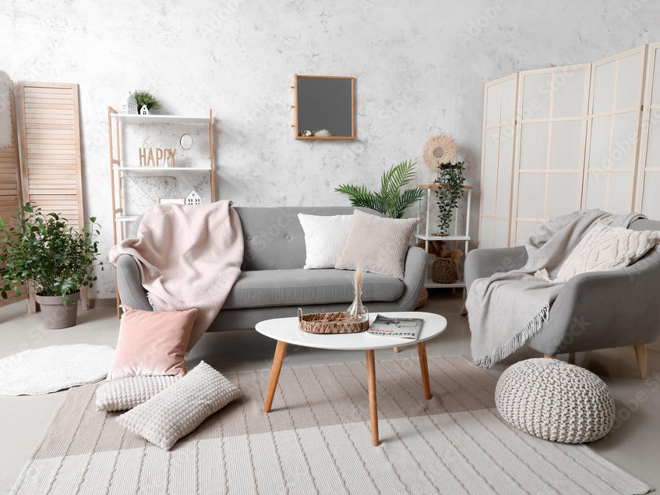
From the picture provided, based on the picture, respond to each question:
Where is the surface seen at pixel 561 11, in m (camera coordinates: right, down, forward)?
(2.02, -2.06, 4.39)

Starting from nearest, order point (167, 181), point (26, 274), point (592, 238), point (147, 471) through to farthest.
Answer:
1. point (147, 471)
2. point (592, 238)
3. point (26, 274)
4. point (167, 181)

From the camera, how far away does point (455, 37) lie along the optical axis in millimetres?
4299

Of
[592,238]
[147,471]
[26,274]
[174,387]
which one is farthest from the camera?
[26,274]

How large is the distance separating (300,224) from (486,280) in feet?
4.26

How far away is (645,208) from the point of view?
3009mm

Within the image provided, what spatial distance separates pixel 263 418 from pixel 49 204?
9.02ft

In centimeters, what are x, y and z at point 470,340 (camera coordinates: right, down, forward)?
(92, 61, 326)

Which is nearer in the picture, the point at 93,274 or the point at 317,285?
the point at 317,285

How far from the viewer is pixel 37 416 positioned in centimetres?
212

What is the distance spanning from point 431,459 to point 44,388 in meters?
1.84

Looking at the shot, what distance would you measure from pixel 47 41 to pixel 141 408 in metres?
3.07

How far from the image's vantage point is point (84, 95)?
12.4ft

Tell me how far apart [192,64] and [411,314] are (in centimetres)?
274

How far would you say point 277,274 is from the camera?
301 centimetres

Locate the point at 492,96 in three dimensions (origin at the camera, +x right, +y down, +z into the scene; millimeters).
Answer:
(1364, -1272, 4213)

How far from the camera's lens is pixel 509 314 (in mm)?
2535

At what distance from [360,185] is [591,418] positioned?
2.76 metres

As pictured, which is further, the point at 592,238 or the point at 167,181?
the point at 167,181

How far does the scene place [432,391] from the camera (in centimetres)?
242

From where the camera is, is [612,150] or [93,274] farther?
[93,274]

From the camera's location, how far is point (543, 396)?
1.93 m

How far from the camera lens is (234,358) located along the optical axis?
288 centimetres
